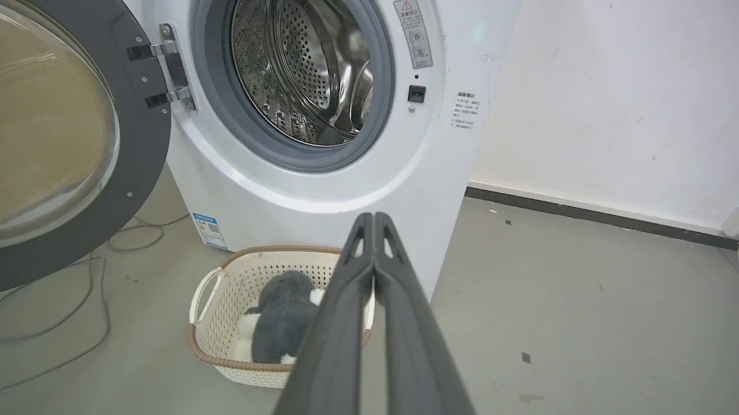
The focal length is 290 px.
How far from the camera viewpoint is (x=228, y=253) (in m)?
0.78

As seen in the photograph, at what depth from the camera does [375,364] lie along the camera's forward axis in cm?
54.3

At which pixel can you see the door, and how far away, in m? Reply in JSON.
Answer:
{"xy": [145, 149], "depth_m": 0.464}

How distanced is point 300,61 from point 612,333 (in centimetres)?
105.5

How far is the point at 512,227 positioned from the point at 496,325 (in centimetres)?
38.1

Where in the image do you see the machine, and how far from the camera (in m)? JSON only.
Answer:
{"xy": [324, 191], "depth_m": 0.546}

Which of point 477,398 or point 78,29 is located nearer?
point 78,29

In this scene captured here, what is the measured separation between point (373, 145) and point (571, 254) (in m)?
0.74

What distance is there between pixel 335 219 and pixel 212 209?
0.32 meters

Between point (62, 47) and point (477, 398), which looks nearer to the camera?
point (62, 47)

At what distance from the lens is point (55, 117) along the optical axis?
351 mm

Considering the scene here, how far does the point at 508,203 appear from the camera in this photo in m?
0.98

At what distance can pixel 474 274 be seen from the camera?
759 mm

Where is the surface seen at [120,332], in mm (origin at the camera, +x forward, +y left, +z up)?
(596, 538, -277)

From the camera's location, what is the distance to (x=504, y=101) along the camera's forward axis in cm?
81.0

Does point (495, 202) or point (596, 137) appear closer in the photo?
point (596, 137)

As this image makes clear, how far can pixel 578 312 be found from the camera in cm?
67.4

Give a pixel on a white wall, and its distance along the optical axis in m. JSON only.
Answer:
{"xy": [607, 103], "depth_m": 0.740}

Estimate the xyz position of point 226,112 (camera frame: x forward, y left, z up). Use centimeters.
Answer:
(51.2, 25.5, 17.0)

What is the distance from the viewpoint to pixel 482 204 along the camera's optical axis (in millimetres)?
1010
